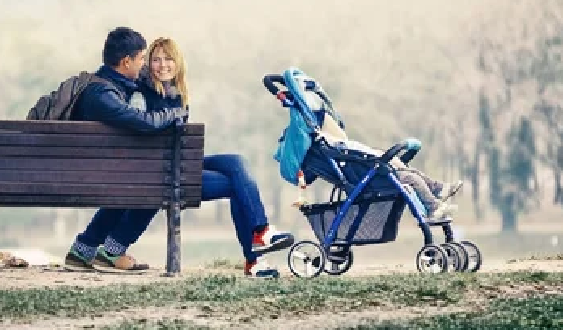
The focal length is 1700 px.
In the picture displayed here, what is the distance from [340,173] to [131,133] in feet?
5.41

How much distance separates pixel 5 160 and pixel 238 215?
1.85m

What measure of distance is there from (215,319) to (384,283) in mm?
1772

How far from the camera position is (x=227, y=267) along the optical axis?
1466 centimetres

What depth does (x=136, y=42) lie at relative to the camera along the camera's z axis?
1313 cm

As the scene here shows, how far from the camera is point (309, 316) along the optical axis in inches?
402

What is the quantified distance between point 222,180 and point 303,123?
0.86m

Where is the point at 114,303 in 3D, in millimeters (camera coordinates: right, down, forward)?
(-1071, 885, 10837)

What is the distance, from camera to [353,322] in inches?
386

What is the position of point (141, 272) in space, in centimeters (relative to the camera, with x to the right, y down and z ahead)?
(-110, 85, 1335)

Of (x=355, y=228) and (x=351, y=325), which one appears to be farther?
(x=355, y=228)

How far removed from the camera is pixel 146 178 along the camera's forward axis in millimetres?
13047

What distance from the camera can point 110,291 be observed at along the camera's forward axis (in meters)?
11.3

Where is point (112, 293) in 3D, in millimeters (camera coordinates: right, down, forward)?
(-1123, 855, 11257)

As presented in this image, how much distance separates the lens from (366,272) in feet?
45.0

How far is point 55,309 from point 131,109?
8.75ft

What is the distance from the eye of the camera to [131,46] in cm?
1311

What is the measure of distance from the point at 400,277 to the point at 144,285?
185 cm

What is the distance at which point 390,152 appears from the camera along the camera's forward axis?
12556 mm

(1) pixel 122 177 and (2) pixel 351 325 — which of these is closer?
(2) pixel 351 325
